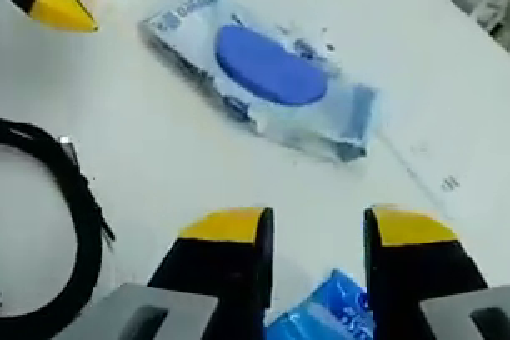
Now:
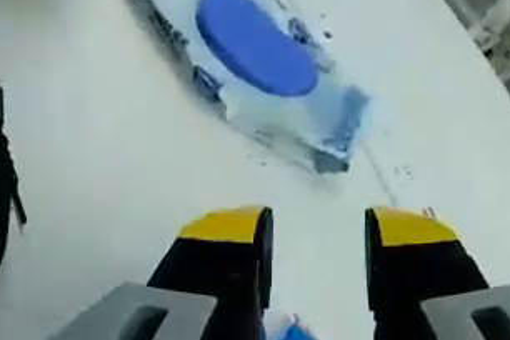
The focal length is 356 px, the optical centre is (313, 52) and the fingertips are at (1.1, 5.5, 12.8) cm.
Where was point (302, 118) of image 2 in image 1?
[319, 119]
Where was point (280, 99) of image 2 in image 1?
[298, 108]
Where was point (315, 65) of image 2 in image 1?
[324, 74]
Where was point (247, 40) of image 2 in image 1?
[261, 66]
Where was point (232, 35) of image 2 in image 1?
[248, 65]
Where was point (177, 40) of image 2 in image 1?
[205, 78]
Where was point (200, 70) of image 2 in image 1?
[229, 98]
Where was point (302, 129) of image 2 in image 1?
[321, 128]
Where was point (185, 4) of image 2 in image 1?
[204, 47]
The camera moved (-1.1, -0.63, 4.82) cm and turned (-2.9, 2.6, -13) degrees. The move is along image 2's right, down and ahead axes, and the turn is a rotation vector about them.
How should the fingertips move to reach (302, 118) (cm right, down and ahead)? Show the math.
Match in image 1: (319, 119)
Lens distortion: small
Corrected for the turn = (319, 119) rotated by (2.9, -2.6, 13) degrees = (290, 99)
Parallax in y = 99 - 118 = -19 px
Pixels from centre = 99 - 52 = 47 px
Depth = (focal length * move down - pixels from centre * move ahead) / parallax = (356 * (-0.63) - 47 * 4.82) / (-19) = (-224.28 - 226.54) / (-19) = -450.82 / (-19) = 23.7 cm
Right of the camera = (x - centre x) * depth / focal length = (302 - 313) * 23.7 / 356 = -0.7 cm
Down from the camera = (y - centre y) * depth / focal length = (118 - 52) * 23.7 / 356 = 4.4 cm
From the fingertips = (right, down, depth) - fingertips = (-0.7, 4.4, 23.7) - (1.1, 5.5, 12.8) = (-1.8, -1.1, 10.9) cm
Between the fingers? no
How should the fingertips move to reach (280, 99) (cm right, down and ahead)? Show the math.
Match in image 1: (298, 108)
Lens distortion: small
Corrected for the turn = (298, 108) rotated by (2.9, -2.6, 13) degrees = (272, 83)
Parallax in y = 83 - 99 = -16 px
Pixels from centre = 83 - 52 = 31 px
Depth = (focal length * move down - pixels from centre * move ahead) / parallax = (356 * (-0.63) - 31 * 4.82) / (-16) = (-224.28 - 149.42) / (-16) = -373.7 / (-16) = 23.4 cm
Right of the camera = (x - centre x) * depth / focal length = (280 - 313) * 23.4 / 356 = -2.2 cm
Down from the camera = (y - centre y) * depth / focal length = (99 - 52) * 23.4 / 356 = 3.1 cm
From the fingertips = (right, down, depth) - fingertips = (-2.2, 3.1, 23.4) - (1.1, 5.5, 12.8) = (-3.3, -2.4, 10.6) cm
Between the fingers? no
